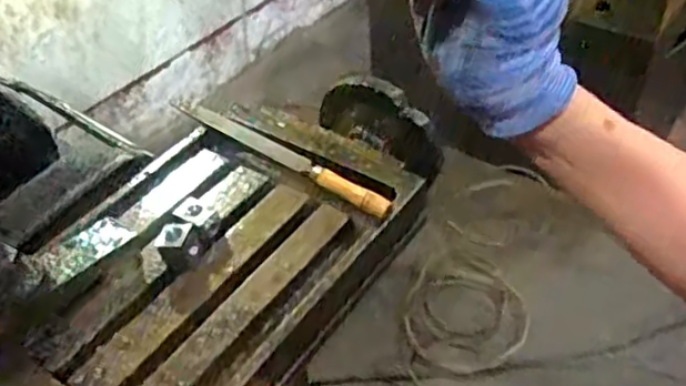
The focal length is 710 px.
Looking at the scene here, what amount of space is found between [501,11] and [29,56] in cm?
174.9

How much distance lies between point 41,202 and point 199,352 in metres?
0.234

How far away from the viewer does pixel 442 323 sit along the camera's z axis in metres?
1.627

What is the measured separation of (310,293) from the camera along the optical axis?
1.873ft

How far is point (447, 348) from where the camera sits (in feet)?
5.298

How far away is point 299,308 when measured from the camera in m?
0.573

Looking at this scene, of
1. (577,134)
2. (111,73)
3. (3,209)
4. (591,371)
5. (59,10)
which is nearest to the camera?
(577,134)

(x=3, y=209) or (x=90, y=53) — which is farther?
(x=90, y=53)

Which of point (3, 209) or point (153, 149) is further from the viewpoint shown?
point (153, 149)

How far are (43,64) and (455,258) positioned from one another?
3.877ft

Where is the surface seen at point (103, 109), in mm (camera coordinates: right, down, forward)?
(-694, -243, 2059)

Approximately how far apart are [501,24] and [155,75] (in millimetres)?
1957

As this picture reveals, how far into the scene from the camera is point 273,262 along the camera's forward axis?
0.585 meters

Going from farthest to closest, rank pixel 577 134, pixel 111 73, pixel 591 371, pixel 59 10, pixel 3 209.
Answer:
pixel 111 73, pixel 59 10, pixel 591 371, pixel 3 209, pixel 577 134

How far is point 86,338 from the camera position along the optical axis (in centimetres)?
56.2

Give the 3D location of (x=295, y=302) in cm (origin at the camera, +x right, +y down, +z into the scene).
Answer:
(-3.9, 9.1, 58.8)

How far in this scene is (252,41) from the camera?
232.4cm

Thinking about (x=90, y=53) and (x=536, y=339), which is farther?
(x=90, y=53)

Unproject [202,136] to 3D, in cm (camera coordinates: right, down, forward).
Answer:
(-14.6, -5.8, 73.6)

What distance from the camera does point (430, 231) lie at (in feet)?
5.520

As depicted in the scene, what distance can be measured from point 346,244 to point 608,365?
1.139 metres

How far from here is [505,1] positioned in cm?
29.7

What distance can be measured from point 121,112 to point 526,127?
1898mm
